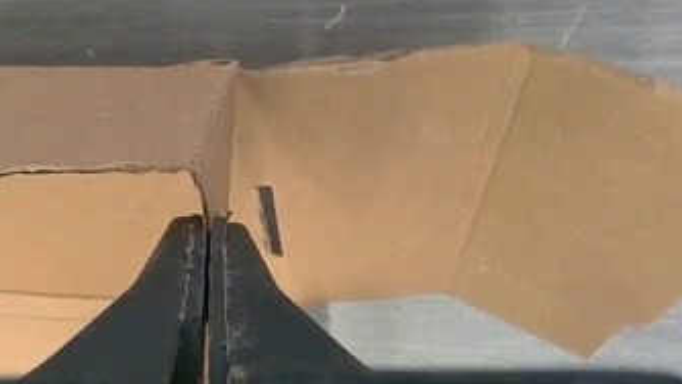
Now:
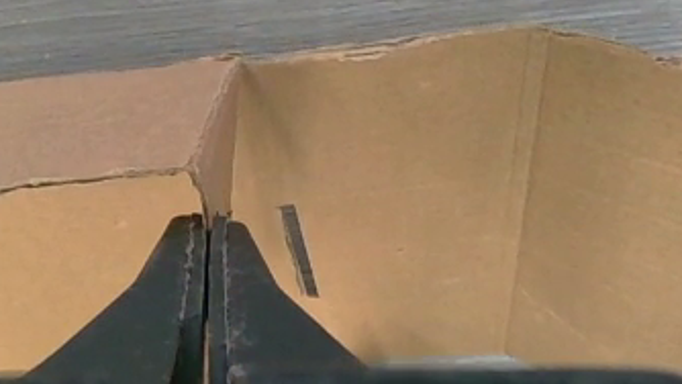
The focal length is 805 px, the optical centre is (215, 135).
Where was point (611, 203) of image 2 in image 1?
[564, 196]
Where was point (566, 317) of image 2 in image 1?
[508, 279]
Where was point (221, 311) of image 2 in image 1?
on the gripper
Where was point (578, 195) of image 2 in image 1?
[536, 184]
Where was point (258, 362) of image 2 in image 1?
on the gripper
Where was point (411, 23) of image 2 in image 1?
out of view
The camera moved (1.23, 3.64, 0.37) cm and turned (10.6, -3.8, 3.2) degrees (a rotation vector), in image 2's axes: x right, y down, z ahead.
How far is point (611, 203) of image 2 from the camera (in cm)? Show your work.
Same point in image 1: (564, 196)
Lens distortion: small
With the camera's turn undone = (564, 196) rotated by (-10.6, 3.8, -3.2) degrees = (649, 332)
Shift in y = 332 - 203 = 129 px
Pixels from centre = 332 - 135 = 197 px
Depth = (focal length * move down - pixels from centre * move ahead) / shift = (805 * 3.64 - 197 * 0.37) / 129 = (2930.2 - 72.89) / 129 = 2857.31 / 129 = 22.1 cm
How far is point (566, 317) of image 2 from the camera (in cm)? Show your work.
Same point in image 1: (508, 279)
Lens distortion: small
With the camera's turn undone = (508, 279) rotated by (-10.6, 3.8, -3.2) degrees = (600, 426)
Shift in y = 426 - 317 = 109 px
Pixels from centre = 426 - 135 = 291 px
Depth = (focal length * move down - pixels from centre * move ahead) / shift = (805 * 3.64 - 291 * 0.37) / 109 = (2930.2 - 107.67) / 109 = 2822.53 / 109 = 25.9 cm
